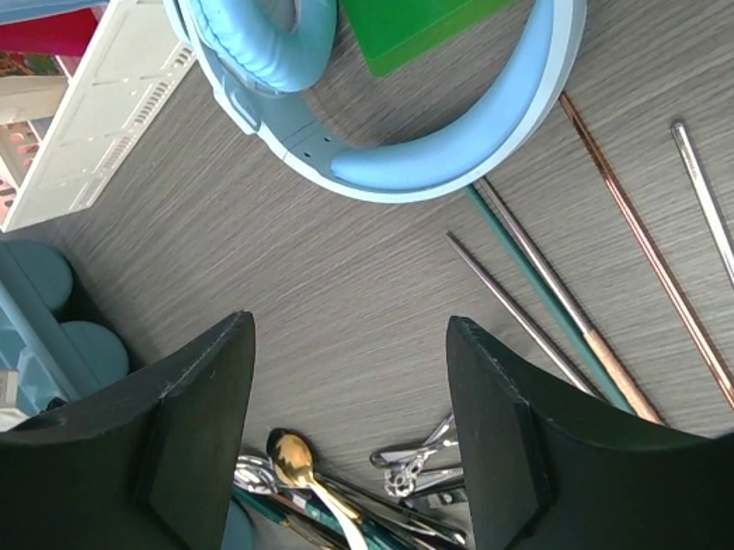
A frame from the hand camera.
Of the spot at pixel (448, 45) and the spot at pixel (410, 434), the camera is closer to the spot at pixel (448, 45).
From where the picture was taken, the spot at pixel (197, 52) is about 259 millimeters away.
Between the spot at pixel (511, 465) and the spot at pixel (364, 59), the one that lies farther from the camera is the spot at pixel (364, 59).
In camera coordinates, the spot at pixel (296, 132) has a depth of 307 millimeters.
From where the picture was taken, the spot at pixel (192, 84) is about 409 millimeters away.
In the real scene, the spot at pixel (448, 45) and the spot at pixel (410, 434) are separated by 272 millimeters, point to point.
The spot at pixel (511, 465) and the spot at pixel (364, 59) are 275 millimeters apart.
